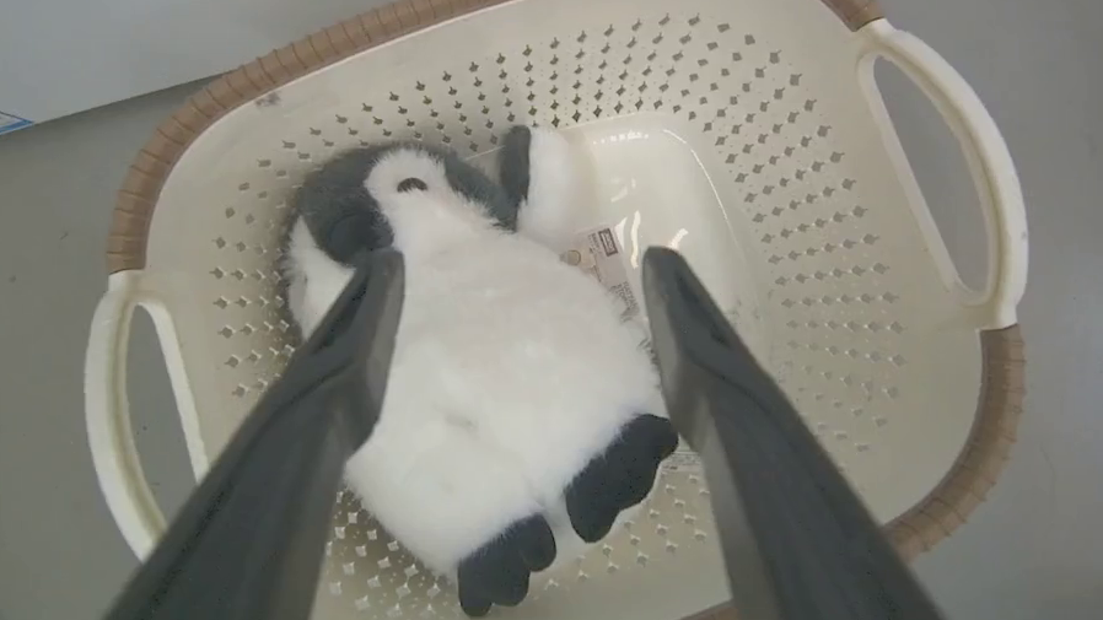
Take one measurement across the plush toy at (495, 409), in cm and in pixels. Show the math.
Real span ≈ 19.6 cm
Edge pixels: (405, 142), (548, 564)
Span in pixels = √((548 - 405)² + (564 - 142)²) = 446 px
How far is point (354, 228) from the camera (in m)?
0.265
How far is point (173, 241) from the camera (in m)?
0.236
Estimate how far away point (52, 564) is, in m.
0.344
